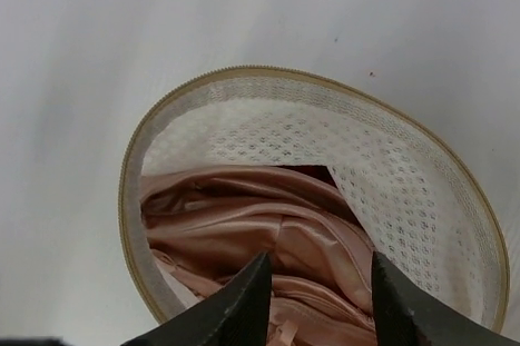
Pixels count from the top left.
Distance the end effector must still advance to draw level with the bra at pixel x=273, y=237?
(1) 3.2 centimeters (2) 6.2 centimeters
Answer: (1) 3.2 centimeters
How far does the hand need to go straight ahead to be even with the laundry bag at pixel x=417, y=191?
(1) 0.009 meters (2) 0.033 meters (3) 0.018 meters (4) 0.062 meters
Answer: (2) 0.033 meters
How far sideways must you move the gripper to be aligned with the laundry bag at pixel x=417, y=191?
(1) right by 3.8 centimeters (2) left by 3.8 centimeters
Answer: (1) right by 3.8 centimeters
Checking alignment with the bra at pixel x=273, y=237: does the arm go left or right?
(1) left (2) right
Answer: (1) left
